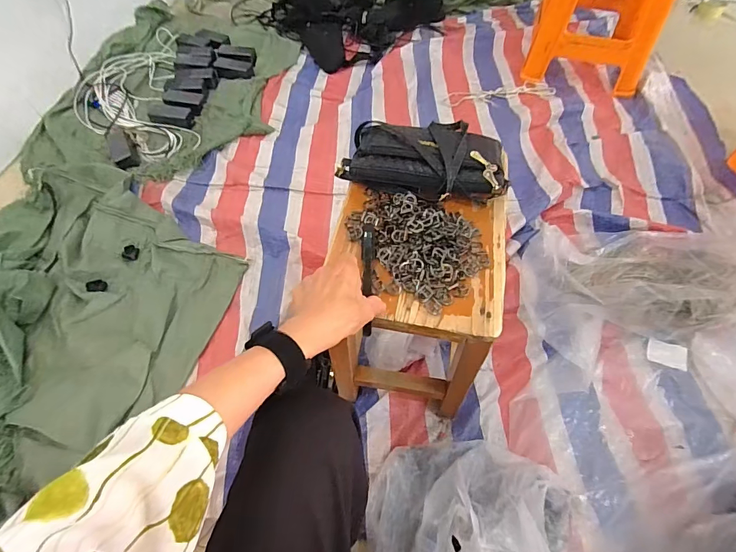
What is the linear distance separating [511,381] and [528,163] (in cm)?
66.3

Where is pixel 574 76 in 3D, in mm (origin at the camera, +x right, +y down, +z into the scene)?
(721, -698, 1410)

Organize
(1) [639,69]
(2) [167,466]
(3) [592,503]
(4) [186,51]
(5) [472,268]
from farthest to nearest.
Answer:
(4) [186,51]
(1) [639,69]
(3) [592,503]
(5) [472,268]
(2) [167,466]

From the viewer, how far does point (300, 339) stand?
34.0 centimetres

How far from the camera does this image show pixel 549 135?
1.231 metres

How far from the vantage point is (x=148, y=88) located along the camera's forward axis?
1.357 meters

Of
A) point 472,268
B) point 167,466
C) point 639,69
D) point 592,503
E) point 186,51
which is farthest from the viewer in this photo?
point 186,51

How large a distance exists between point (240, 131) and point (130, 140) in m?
0.323

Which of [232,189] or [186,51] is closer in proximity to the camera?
[232,189]

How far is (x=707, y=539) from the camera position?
62.7 centimetres

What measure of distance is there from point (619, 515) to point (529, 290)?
432mm

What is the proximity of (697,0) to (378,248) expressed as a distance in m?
2.091

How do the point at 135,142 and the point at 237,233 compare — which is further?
the point at 135,142

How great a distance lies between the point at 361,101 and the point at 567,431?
107.0 centimetres

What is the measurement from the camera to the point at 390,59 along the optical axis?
4.718 feet

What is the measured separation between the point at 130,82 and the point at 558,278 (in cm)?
147.1

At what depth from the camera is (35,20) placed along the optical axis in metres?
1.206

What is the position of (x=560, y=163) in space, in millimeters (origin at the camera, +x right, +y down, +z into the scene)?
(544, -319, 1138)

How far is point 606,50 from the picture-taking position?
127.1 centimetres

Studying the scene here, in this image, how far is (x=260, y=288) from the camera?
94.4 cm

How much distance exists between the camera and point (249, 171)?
117.4 cm

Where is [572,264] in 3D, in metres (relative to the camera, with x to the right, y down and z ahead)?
(0.472, -0.027, 0.931)

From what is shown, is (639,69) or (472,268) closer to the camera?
(472,268)
